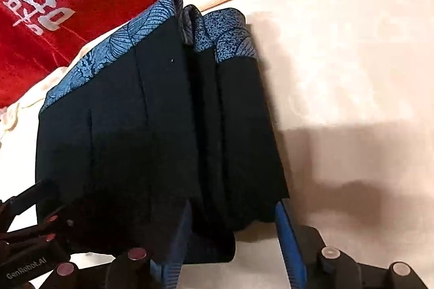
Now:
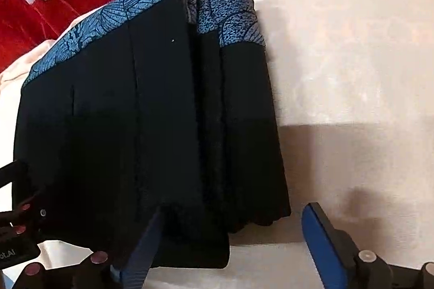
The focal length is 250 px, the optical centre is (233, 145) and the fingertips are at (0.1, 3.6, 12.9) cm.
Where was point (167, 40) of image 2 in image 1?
[167, 61]
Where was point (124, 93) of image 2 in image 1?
[135, 112]
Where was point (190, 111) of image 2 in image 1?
[192, 124]
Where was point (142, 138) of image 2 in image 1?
[153, 152]
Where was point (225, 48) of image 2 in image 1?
[220, 64]
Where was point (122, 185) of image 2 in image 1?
[137, 196]
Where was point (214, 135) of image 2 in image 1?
[213, 143]
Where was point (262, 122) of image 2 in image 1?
[259, 128]
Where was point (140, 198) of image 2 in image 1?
[150, 209]
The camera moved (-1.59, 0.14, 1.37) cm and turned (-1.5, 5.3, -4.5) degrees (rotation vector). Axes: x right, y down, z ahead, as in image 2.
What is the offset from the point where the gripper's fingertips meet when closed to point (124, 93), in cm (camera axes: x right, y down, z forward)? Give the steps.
Same point in image 1: (135, 112)
Lens distortion: too large to triangulate
Depth by eye ≈ 13.9 cm
Right of the camera ≈ -6.6 cm
Down from the camera ≈ -3.1 cm
Offset = (right, down, depth) - fingertips = (-6.6, -3.1, 13.9) - (0.1, 3.6, 12.9) = (-6.7, -6.7, 1.0) cm
Between the fingers? no
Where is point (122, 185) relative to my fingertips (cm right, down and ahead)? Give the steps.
Same point in image 1: (137, 196)
Lens distortion: large, but it has little effect on this depth
Without the rotation = (137, 196) rotated by (1.5, -5.3, 4.5) degrees = (106, 182)
Disparity in x = 106 - 122 = -16 px
Pixels from centre = 106 - 233 = -127 px
Depth = (focal length * move right - pixels from centre * move ahead) / disparity = (250 * (-1.59) - (-127) * 1.37) / (-16) = (-397.5 - (-173.99)) / (-16) = -223.51 / (-16) = 14.0 cm
Right of the camera ≈ -6.8 cm
Down from the camera ≈ 2.5 cm
Offset = (right, down, depth) - fingertips = (-6.8, 2.5, 14.0) - (0.1, 3.6, 12.9) = (-6.9, -1.1, 1.1) cm
Between the fingers? no
